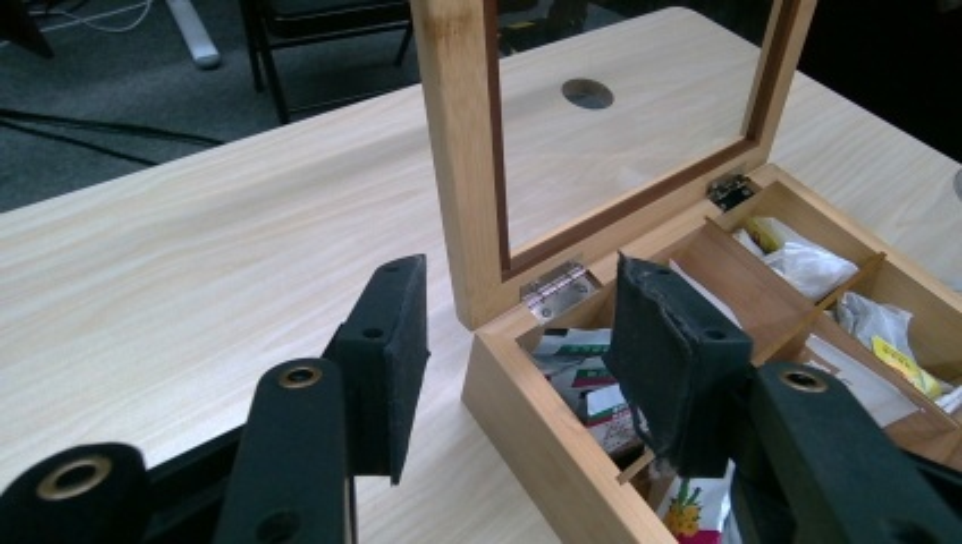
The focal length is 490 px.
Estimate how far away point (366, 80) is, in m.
1.46
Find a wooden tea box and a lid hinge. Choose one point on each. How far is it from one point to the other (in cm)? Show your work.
Wooden tea box: pixel (588, 150), depth ≈ 21.8 cm
Lid hinge: pixel (566, 286), depth ≈ 23.0 cm
Difference across the image ≈ 6.1 cm
Depth difference = 23.0 − 21.8 = 1.2 cm
Straight-line distance = √(difference across the image² + depth difference²) = √(6.1² + 1.2²) = 6.2 cm
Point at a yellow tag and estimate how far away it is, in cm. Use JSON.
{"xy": [892, 357], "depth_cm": 24.2}
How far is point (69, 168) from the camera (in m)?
1.15
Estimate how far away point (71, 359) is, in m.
0.26
